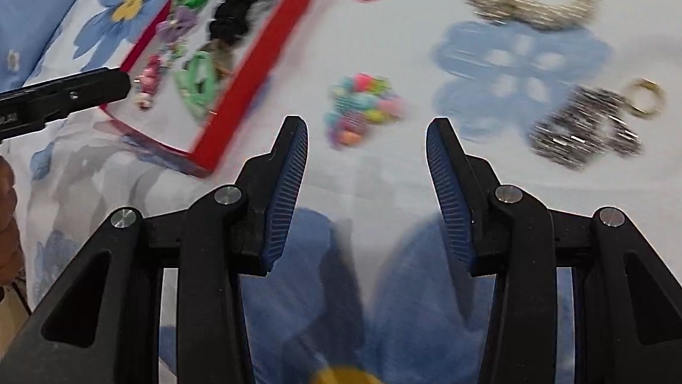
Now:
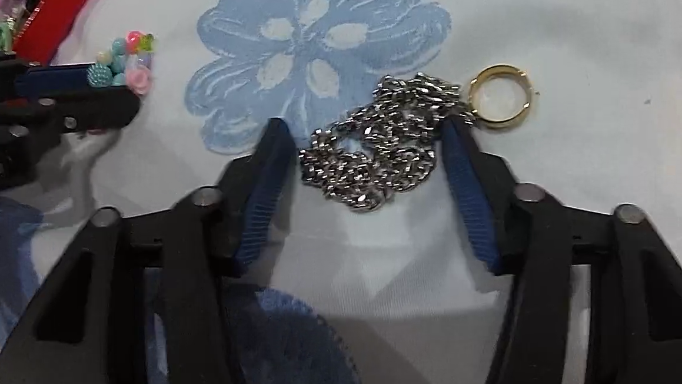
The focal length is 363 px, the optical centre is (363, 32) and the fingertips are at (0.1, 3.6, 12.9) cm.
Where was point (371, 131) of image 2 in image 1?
[574, 120]
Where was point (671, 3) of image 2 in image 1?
out of view
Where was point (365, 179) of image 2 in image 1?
[577, 148]
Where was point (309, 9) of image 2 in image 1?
[519, 44]
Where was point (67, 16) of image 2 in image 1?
[276, 47]
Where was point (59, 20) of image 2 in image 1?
[271, 51]
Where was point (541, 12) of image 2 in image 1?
[661, 42]
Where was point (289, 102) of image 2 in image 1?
[517, 105]
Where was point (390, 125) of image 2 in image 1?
[585, 116]
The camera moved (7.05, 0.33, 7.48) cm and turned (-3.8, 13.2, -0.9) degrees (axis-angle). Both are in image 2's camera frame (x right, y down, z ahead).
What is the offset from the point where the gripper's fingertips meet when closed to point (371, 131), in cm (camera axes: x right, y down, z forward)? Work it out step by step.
Same point in image 1: (574, 120)
Lens distortion: too large to triangulate
Depth ≈ 12.1 cm
Right of the camera = (x - centre x) × depth / focal length = (371 - 363) × 12.1 / 363 = 0.3 cm
Down from the camera = (y - centre y) × depth / focal length = (131 - 32) × 12.1 / 363 = 3.3 cm
From the fingertips = (right, down, depth) - fingertips = (0.3, 3.3, 12.1) - (0.1, 3.6, 12.9) = (0.2, -0.3, -0.8) cm
Would closing now pinch that exact spot? yes
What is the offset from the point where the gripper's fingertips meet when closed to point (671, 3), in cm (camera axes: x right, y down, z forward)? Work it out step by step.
Same point in image 1: out of view, so can't triangulate
Depth ≈ 11.9 cm
Right of the camera ≈ 13.8 cm
Down from the camera ≈ -1.3 cm
From the fingertips = (right, down, depth) - fingertips = (13.8, -1.3, 11.9) - (0.1, 3.6, 12.9) = (13.7, -4.9, -1.0) cm
Would closing now pinch that exact spot? no
